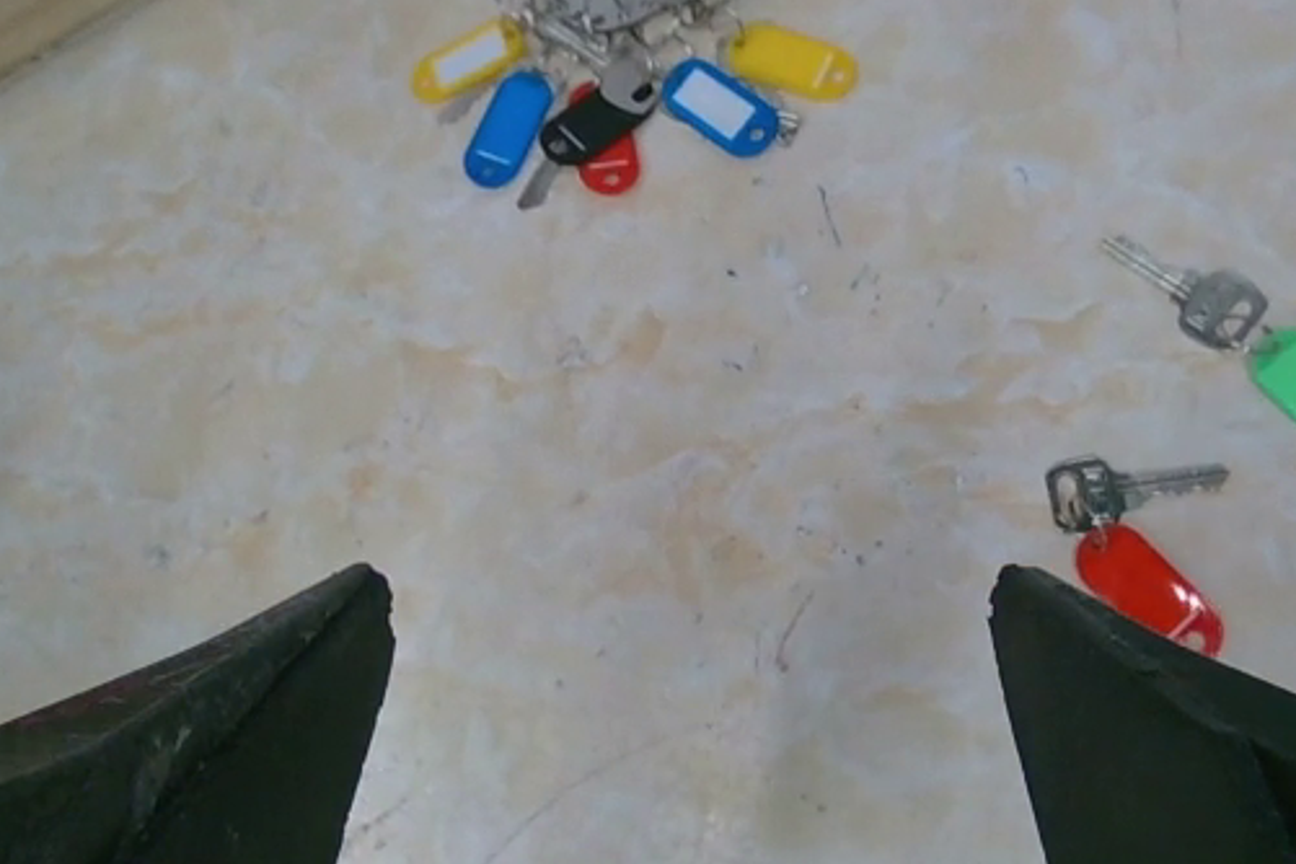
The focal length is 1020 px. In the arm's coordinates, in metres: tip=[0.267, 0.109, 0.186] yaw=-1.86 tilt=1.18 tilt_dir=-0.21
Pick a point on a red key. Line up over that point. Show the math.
Red key: at (1123, 570)
Where the gripper would land: (816, 679)
Offset right in the picture ~ 0.093 m
Offset up in the picture ~ 0.030 m
Picture right, in the arm's axes = (cos(yaw), sin(yaw)) = (cos(-1.86), sin(-1.86)) = (-0.285, -0.958)
Picture up, in the arm's axes = (-sin(yaw), cos(yaw)) = (0.958, -0.285)
Move = offset right * picture right + offset up * picture up = 0.093 * (-0.285, -0.958) + 0.030 * (0.958, -0.285) = (0.002, -0.098) m
Target = tip + move = (0.267, 0.109) + (0.002, -0.098) = (0.269, 0.011) m
Distance to move = sqrt(0.002**2 + (-0.098)**2) = 0.098 m
Already lined up (within 0.02 m)? 0.098 >= 0.02, so no
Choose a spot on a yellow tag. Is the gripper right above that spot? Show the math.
Yellow tag: at (779, 58)
Where the gripper would land: (816, 679)
Offset right in the picture ~ -0.006 m
Offset up in the picture ~ 0.219 m
Picture right, in the arm's axes = (cos(yaw), sin(yaw)) = (cos(-1.86), sin(-1.86)) = (-0.285, -0.958)
Picture up, in the arm's axes = (-sin(yaw), cos(yaw)) = (0.958, -0.285)
Move = offset right * picture right + offset up * picture up = -0.006 * (-0.285, -0.958) + 0.219 * (0.958, -0.285) = (0.212, -0.057) m
Target = tip + move = (0.267, 0.109) + (0.212, -0.057) = (0.479, 0.052) m
Distance to move = sqrt(0.212**2 + (-0.057)**2) = 0.220 m
Lined up (within 0.02 m)? 0.220 >= 0.02, so no
